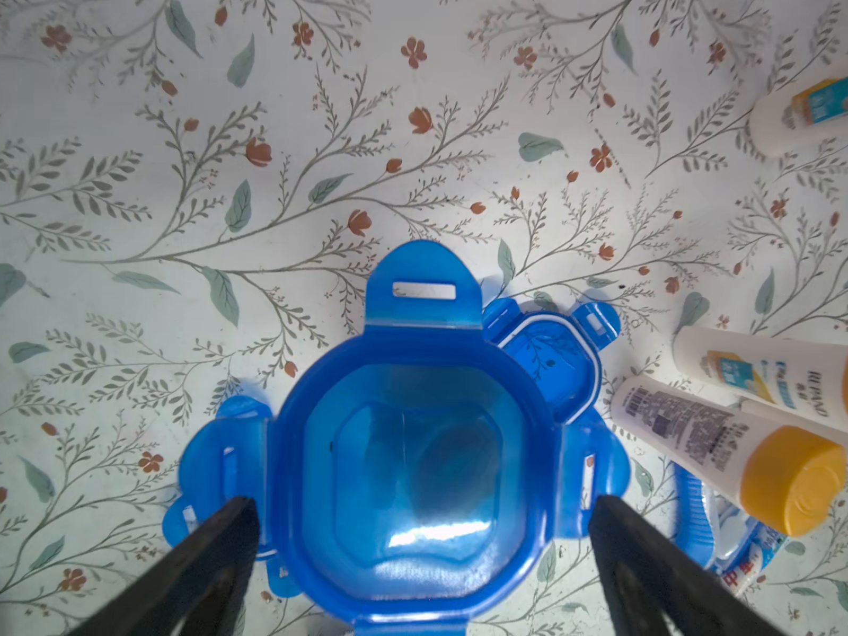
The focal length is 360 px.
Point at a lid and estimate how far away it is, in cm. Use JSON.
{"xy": [795, 469], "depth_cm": 14.6}
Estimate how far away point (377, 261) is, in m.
0.232
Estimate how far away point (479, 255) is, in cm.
23.6
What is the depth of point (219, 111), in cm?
21.8
